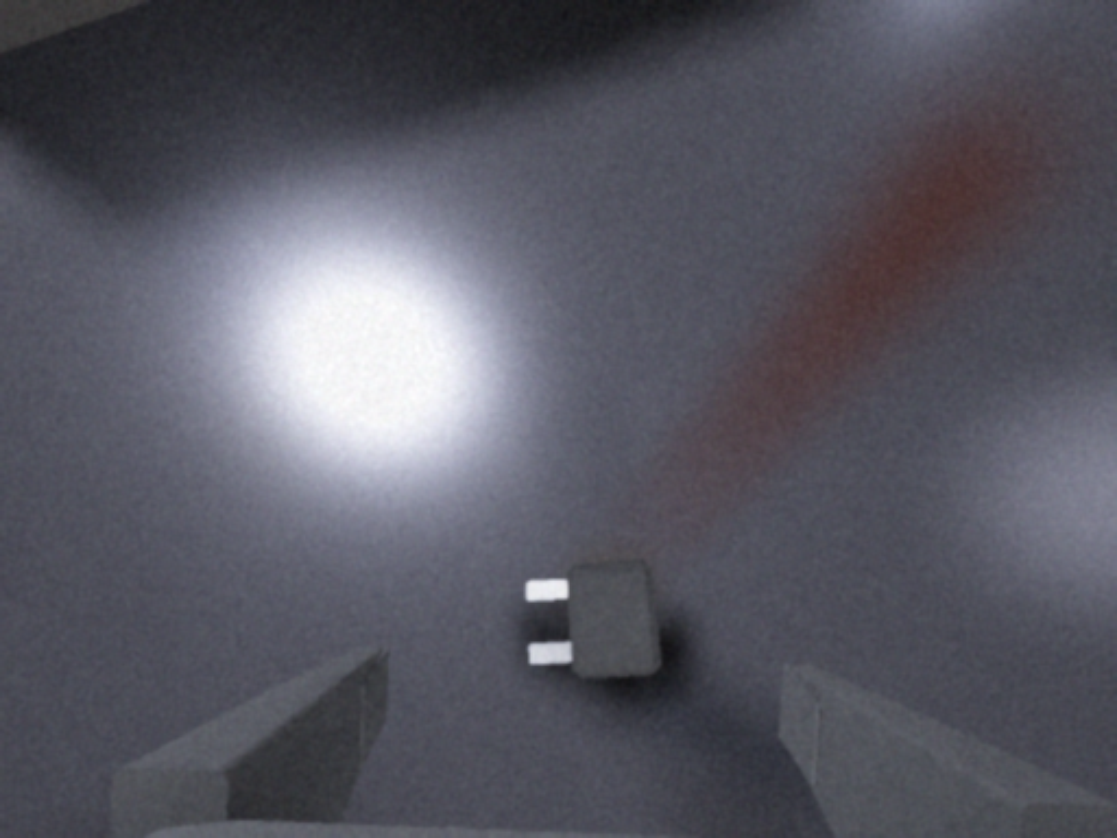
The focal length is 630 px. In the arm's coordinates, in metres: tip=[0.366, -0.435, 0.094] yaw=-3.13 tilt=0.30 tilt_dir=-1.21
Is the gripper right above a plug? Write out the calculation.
Plug: pixel (605, 620)
Where the gripper would land: (594, 646)
Error right in the image ≈ 0.003 m
Error up in the image ≈ 0.008 m
Image right, in the arm's axes = (cos(yaw), sin(yaw)) = (cos(-3.13), sin(-3.13)) = (-1.000, -0.012)
Image up, in the arm's axes = (-sin(yaw), cos(yaw)) = (0.012, -1.000)
Move = error right · image right + error up · image up = 0.003 · (-1.000, -0.012) + 0.008 · (0.012, -1.000) = (-0.003, -0.008) m
Target = tip + move = (0.366, -0.435) + (-0.003, -0.008) = (0.363, -0.443) m
Length of the move = √((-0.003)² + (-0.008)²) = 0.009 m
Lined up (within 0.02 m)? 0.009 < 0.02, so yes
